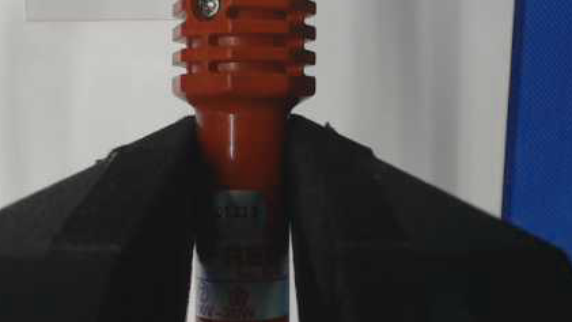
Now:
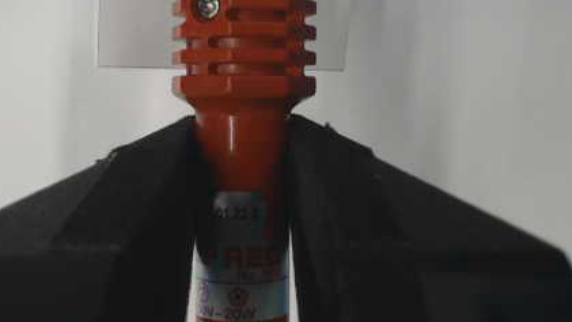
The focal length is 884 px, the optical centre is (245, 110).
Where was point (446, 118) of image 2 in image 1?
[349, 67]
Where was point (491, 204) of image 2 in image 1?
[397, 146]
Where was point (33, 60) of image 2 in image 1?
out of view
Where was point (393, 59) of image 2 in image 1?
hidden
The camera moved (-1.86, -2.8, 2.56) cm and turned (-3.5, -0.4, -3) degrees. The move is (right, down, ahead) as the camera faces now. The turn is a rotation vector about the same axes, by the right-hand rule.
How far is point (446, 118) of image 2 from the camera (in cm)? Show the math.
Match in image 1: (349, 67)
Lens distortion: small
Corrected for the turn = (349, 67) rotated by (3.5, 0.4, 3) degrees = (359, 18)
Parallax in y = 18 - 118 = -100 px
Pixels from centre = 18 - 110 = -92 px
Depth = (focal length * move down - pixels from centre * move ahead) / parallax = (884 * (-2.8) - (-92) * 2.56) / (-100) = (-2475.2 - (-235.52)) / (-100) = -2239.68 / (-100) = 22.4 cm
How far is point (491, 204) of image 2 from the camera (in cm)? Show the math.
Match in image 1: (397, 146)
Lens distortion: small
Corrected for the turn = (397, 146) rotated by (3.5, 0.4, 3) degrees = (403, 100)
Parallax in y = 100 - 204 = -104 px
Pixels from centre = 100 - 110 = -10 px
Depth = (focal length * move down - pixels from centre * move ahead) / parallax = (884 * (-2.8) - (-10) * 2.56) / (-104) = (-2475.2 - (-25.6)) / (-104) = -2449.6 / (-104) = 23.6 cm
